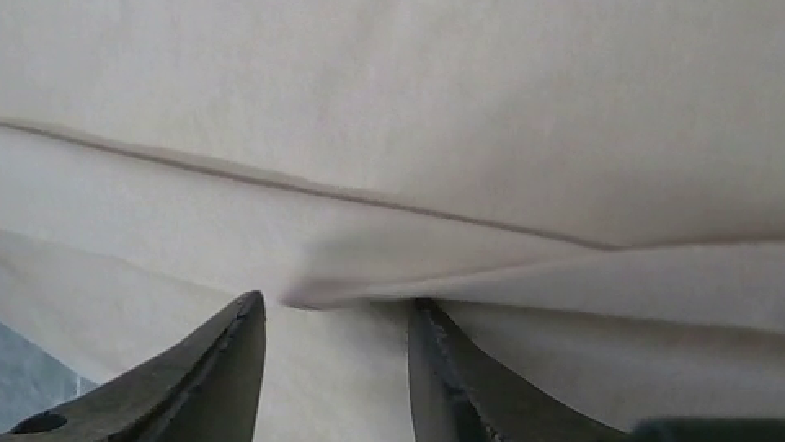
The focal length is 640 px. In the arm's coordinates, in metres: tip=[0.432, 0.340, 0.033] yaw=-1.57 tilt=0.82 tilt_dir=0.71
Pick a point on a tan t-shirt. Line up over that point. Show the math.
Tan t-shirt: pixel (394, 38)
Where the gripper would land: (357, 297)
Gap right in the image ≈ 0.008 m
Gap up in the image ≈ 0.060 m
Image right, in the arm's axes = (cos(yaw), sin(yaw)) = (cos(-1.57), sin(-1.57)) = (0.001, -1.000)
Image up, in the arm's axes = (-sin(yaw), cos(yaw)) = (1.000, 0.001)
Move = gap right * image right + gap up * image up = 0.008 * (0.001, -1.000) + 0.060 * (1.000, 0.001) = (0.060, -0.008) m
Target = tip + move = (0.432, 0.340) + (0.060, -0.008) = (0.492, 0.332) m
Distance to move = sqrt(0.060^2 + (-0.008)^2) = 0.061 m
Lined up before the move (within 0.02 m)? 0.061 >= 0.02, so no
